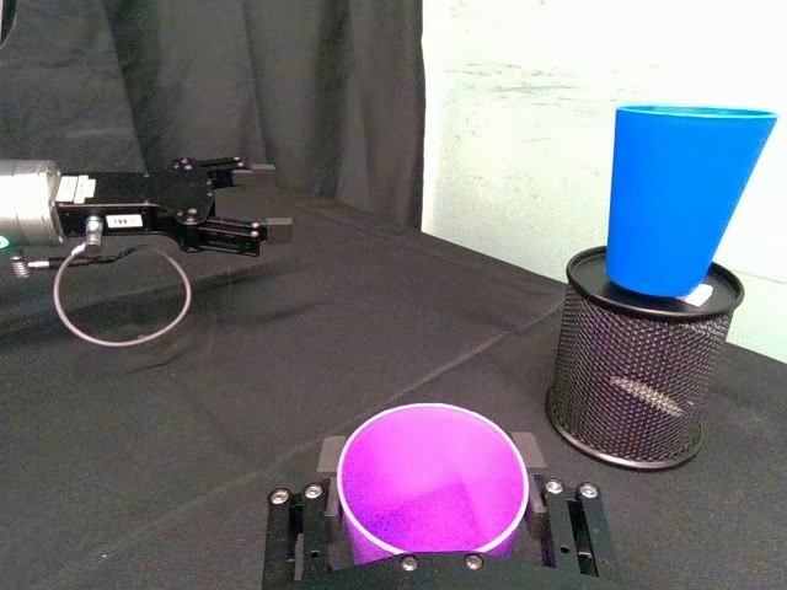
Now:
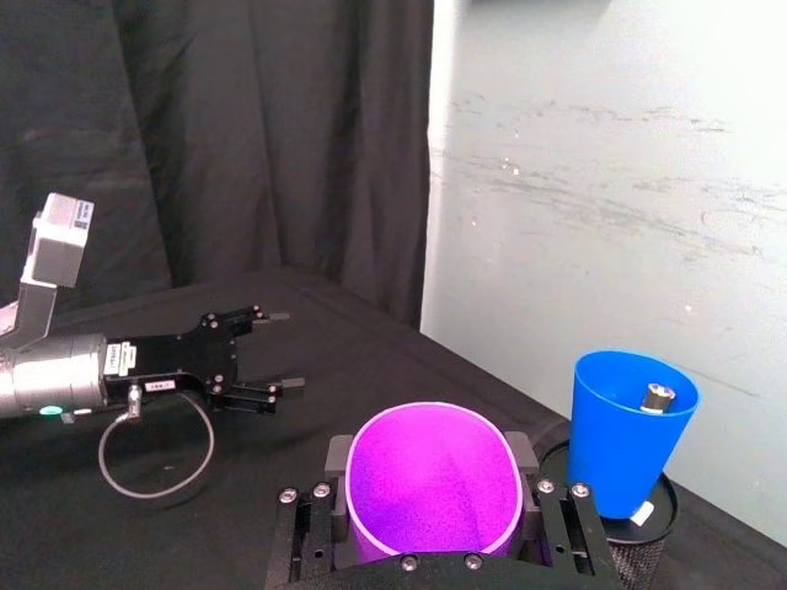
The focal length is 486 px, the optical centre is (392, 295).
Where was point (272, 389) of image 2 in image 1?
[255, 225]
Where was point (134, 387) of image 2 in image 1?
[93, 218]
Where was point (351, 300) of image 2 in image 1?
[345, 209]
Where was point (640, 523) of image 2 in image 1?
[694, 304]
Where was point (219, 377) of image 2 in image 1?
[193, 210]
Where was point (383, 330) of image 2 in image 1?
[380, 230]
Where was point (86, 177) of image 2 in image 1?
[50, 71]
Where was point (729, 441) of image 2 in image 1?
[754, 338]
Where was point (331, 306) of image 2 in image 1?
[324, 214]
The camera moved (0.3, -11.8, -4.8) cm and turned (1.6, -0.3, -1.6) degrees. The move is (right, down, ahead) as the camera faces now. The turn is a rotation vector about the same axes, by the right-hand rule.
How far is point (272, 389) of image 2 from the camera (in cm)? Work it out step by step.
Same point in image 1: (255, 225)
Lens distortion: small
Corrected for the turn = (255, 225) rotated by (-1.6, 0.3, 1.6) degrees = (260, 235)
Parallax in y = 235 − 389 = -154 px
Pixels from centre = 235 − 295 = -60 px
Depth = (focal length × move down − pixels from centre × move ahead) ÷ parallax = (486 × (-11.8) − (-60) × (-4.8)) ÷ (-154) = (-5734.8 − 288) ÷ (-154) = -6022.8 ÷ (-154) = 39.1 cm
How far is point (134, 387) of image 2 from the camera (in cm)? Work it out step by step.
Same point in image 1: (93, 218)
Lens distortion: small
Corrected for the turn = (93, 218) rotated by (-1.6, 0.3, 1.6) degrees = (100, 224)
Parallax in y = 224 − 387 = -163 px
Pixels from centre = 224 − 295 = -71 px
Depth = (focal length × move down − pixels from centre × move ahead) ÷ parallax = (486 × (-11.8) − (-71) × (-4.8)) ÷ (-163) = (-5734.8 − 340.8) ÷ (-163) = -6075.6 ÷ (-163) = 37.3 cm
